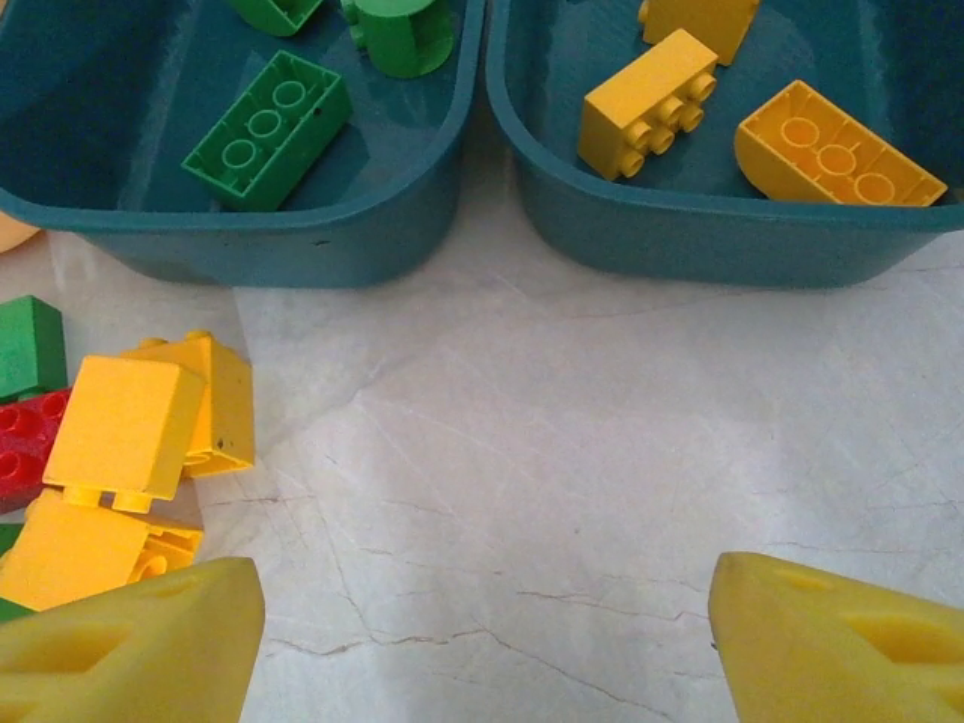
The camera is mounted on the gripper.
Operator: If every pixel's x is replaced by image width minus x, does the green brick near (32, 324) then sit to the right or left of the yellow brick near (634, 113)?
A. left
B. right
Robot: B.
Operator: Is pulling the yellow brick near (634, 113) to the left in the photo a way to move it away from the green brick near (32, 324)?
A. no
B. yes
Robot: A.
